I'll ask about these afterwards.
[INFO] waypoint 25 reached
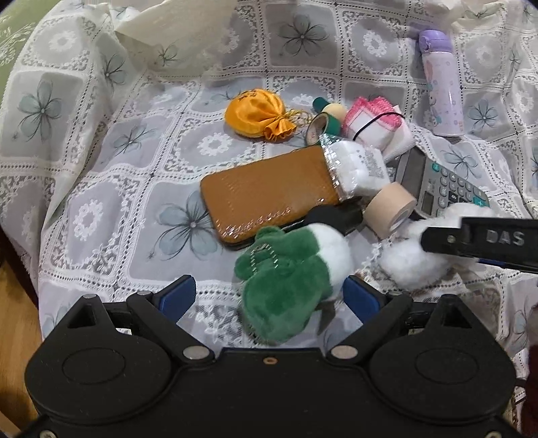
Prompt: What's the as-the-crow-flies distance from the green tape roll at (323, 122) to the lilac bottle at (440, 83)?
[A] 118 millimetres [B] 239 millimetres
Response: [B]

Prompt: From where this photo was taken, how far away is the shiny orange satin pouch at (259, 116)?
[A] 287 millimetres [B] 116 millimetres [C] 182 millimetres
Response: [A]

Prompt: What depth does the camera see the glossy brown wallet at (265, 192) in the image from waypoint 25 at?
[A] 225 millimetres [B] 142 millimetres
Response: [A]

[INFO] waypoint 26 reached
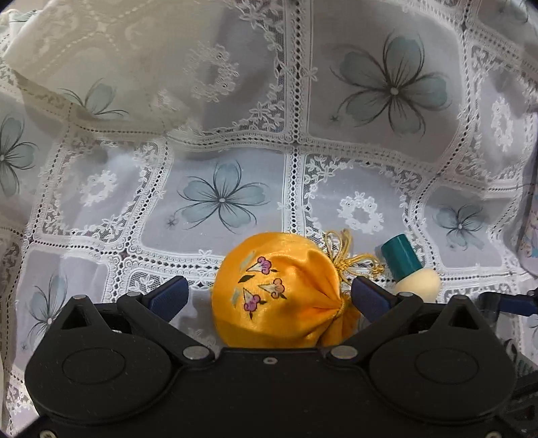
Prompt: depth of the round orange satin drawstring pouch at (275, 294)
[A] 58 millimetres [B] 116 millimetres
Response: [B]

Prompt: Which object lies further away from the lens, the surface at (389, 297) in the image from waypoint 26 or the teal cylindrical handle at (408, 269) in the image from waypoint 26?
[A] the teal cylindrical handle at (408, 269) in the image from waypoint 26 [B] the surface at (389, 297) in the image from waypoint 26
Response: [A]

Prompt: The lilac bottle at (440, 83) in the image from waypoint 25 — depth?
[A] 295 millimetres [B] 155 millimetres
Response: [A]

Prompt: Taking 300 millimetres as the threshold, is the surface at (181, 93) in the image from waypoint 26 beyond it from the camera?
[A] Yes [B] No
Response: [B]

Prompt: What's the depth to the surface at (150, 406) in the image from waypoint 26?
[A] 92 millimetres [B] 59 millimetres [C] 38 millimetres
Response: [C]

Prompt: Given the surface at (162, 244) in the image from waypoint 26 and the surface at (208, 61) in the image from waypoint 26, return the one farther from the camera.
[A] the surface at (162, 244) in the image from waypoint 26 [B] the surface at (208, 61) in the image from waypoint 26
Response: [A]

